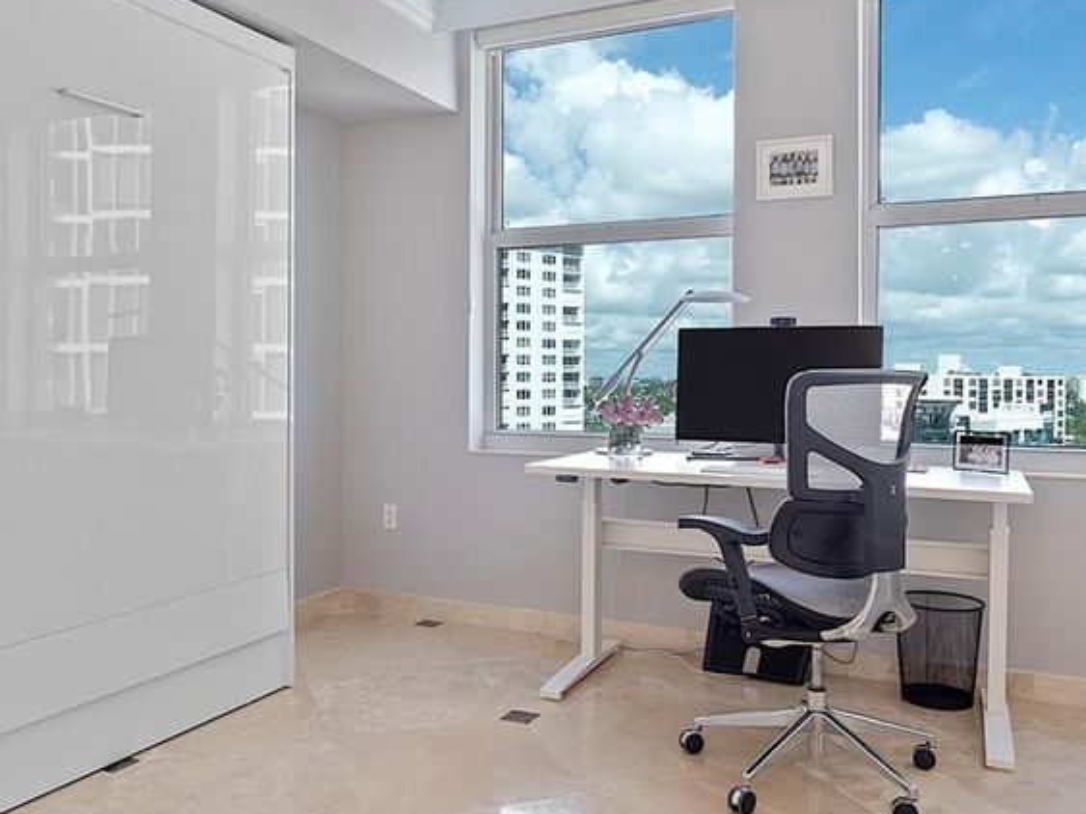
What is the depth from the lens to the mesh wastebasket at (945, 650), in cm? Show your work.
Opposite edges: (941, 590), (941, 711)
True size across the line of sight ≈ 40.7 cm
Size in the image = 711 - 590 = 121 px
Focal length ≈ 1010 px
Depth = focal length · true size / size in the image = 1010 · 40.7 / 121 = 339.7 cm
